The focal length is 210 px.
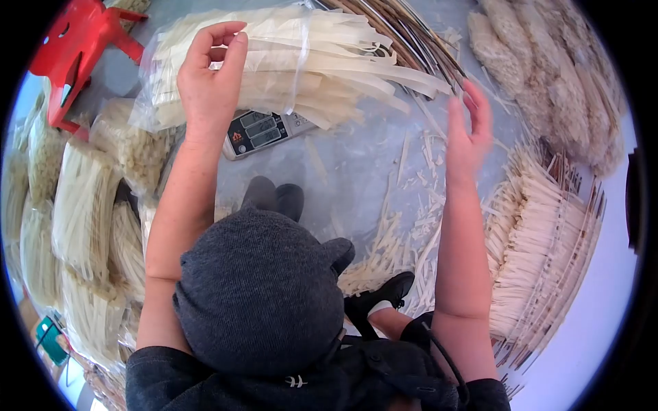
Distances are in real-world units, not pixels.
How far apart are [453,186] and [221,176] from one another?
51.1cm

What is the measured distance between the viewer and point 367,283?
650 millimetres

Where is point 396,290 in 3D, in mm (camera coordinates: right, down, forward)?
(245, 294, 624)

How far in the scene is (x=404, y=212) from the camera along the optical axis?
0.632 metres

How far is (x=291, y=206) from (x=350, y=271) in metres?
0.278

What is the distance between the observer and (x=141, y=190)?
14.73 inches

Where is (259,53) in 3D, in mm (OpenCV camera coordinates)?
(-87, -206, 228)

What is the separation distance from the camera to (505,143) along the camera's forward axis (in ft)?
2.168

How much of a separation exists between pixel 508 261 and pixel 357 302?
77.1 cm

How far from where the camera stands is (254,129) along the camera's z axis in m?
0.456

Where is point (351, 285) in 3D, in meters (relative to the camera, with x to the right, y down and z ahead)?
(0.096, 0.269, 0.638)

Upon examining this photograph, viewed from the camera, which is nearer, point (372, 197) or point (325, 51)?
point (325, 51)

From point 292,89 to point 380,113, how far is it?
13.43 inches

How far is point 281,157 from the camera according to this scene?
0.526m

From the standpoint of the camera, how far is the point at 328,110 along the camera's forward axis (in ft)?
1.131

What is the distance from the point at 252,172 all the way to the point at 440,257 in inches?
18.33

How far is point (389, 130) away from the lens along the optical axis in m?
0.566

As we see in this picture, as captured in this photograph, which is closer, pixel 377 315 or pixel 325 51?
pixel 325 51

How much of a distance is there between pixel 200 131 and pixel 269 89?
0.158 metres

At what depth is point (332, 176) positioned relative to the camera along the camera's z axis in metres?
0.561
